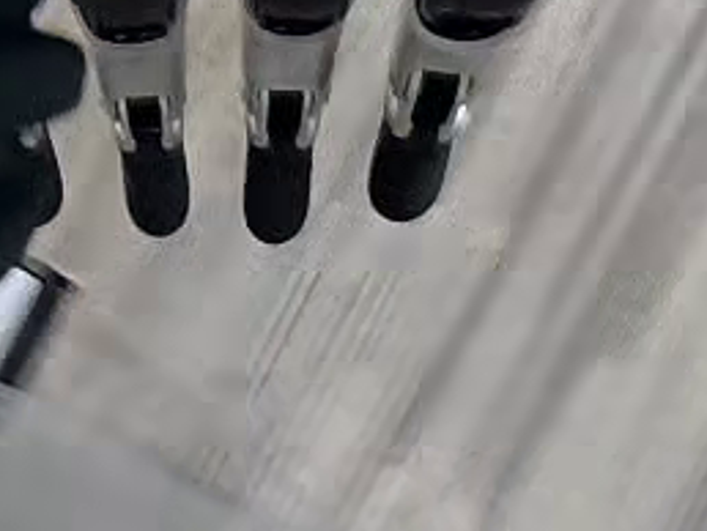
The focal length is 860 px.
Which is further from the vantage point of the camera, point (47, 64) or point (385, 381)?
point (385, 381)

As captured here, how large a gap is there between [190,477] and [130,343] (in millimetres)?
145

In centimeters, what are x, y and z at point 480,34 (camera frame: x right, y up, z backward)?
(1.5, 2.8, -12.3)

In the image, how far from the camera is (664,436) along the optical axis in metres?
0.608

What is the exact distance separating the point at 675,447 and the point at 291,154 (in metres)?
0.494

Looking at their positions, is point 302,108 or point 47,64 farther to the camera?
point 302,108

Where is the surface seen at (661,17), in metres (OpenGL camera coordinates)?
(0.217, 0.172, -0.729)

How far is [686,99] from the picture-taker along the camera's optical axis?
0.698 meters

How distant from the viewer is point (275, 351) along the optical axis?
705 mm

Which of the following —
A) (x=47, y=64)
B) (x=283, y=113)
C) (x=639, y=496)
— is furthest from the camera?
(x=639, y=496)

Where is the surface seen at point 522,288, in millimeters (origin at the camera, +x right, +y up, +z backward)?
(120, -20, -673)

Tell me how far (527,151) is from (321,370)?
8.78 inches

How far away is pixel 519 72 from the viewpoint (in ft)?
2.444

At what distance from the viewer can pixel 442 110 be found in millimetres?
158

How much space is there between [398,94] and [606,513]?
0.508 m

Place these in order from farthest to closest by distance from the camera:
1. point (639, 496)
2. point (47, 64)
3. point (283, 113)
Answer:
point (639, 496) → point (283, 113) → point (47, 64)

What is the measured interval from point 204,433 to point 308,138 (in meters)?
0.542

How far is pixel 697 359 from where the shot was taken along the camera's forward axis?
0.622 m

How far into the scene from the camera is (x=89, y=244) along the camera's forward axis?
2.630 ft

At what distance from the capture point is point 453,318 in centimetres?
67.6

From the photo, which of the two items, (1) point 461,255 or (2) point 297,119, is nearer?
(2) point 297,119

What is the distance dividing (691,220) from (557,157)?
105mm

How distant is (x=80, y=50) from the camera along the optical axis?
68 millimetres
